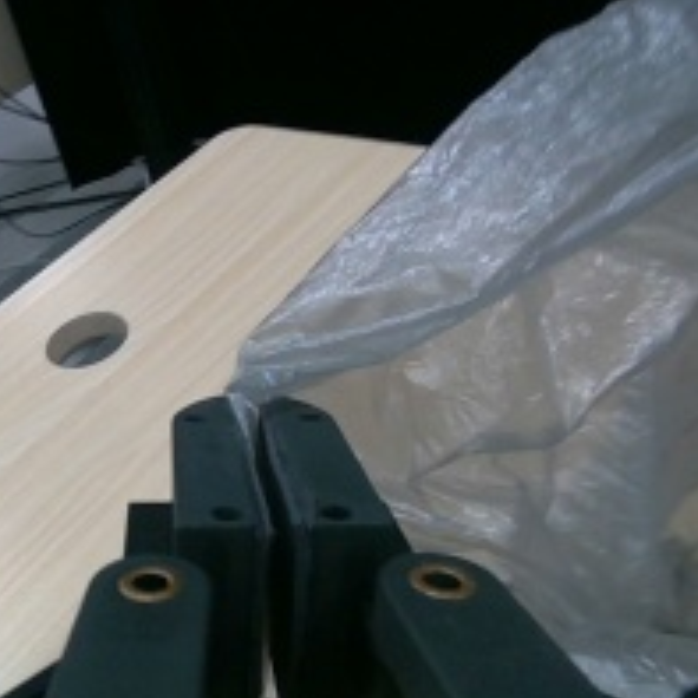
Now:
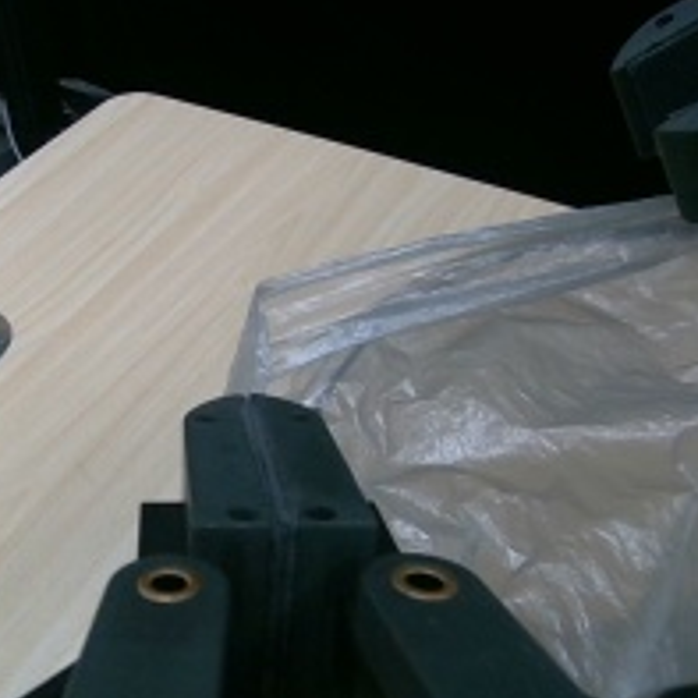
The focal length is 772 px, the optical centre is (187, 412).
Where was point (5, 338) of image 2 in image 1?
[124, 335]
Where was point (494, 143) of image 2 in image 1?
hidden
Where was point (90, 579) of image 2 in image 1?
hidden
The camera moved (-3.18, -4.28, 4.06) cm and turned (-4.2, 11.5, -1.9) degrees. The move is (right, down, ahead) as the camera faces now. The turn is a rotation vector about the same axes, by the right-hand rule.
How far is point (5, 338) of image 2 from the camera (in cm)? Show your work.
In image 1: (124, 335)
Lens distortion: small
Without the rotation = (124, 335) rotated by (4.2, -11.5, 1.9) degrees = (-35, 268)
Shift in y = 268 − 338 = -70 px
Pixels from centre = 268 − 412 = -144 px
Depth = (focal length × move down − pixels from centre × move ahead) / shift = (772 × (-4.28) − (-144) × 4.06) / (-70) = (-3304.16 − (-584.64)) / (-70) = -2719.52 / (-70) = 38.9 cm
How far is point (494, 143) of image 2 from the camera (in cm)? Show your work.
In image 1: hidden, so can't triangulate
Estimated depth ≈ 105.2 cm
